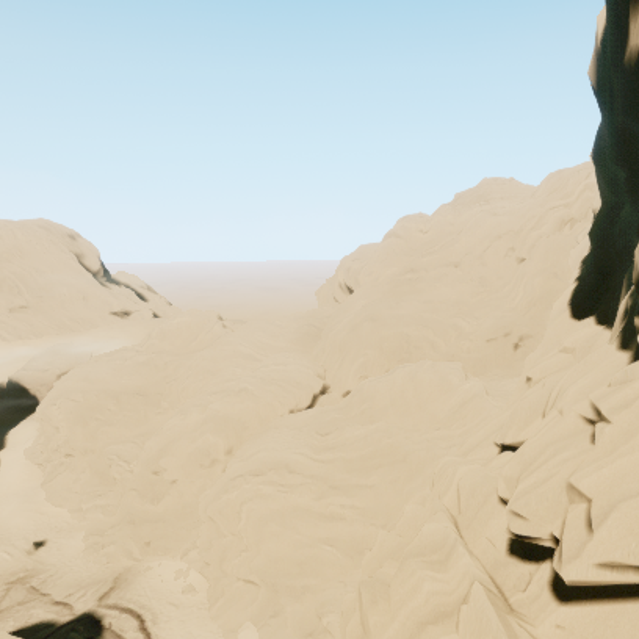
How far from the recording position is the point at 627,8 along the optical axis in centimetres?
834

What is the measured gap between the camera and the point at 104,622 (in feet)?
103

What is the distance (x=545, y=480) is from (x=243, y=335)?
42280 millimetres

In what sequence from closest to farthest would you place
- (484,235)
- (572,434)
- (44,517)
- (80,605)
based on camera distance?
1. (572,434)
2. (80,605)
3. (484,235)
4. (44,517)

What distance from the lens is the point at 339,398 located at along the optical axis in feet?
128

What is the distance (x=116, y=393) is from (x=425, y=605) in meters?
43.9

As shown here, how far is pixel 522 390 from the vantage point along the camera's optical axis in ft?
47.6

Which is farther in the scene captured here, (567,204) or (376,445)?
(567,204)

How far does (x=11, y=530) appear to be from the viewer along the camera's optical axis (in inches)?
1735

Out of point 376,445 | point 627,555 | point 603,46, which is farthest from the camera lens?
point 376,445

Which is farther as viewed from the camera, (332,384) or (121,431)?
(121,431)

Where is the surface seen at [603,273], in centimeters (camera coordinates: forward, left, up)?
(1428, -852, 135)

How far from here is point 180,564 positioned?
35.4 meters

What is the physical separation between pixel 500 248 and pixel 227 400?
81.8 feet

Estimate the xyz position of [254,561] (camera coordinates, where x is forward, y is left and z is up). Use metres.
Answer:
(27.97, 3.67, -14.01)

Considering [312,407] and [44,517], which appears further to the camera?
[44,517]

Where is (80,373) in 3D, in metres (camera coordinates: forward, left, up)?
(49.87, 21.91, -5.48)

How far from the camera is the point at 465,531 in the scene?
1044 centimetres

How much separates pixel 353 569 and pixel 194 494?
16.0 metres

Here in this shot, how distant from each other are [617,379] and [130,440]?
141 feet

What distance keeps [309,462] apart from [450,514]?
803 inches

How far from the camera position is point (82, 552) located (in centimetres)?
3936

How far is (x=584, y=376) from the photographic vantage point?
961cm
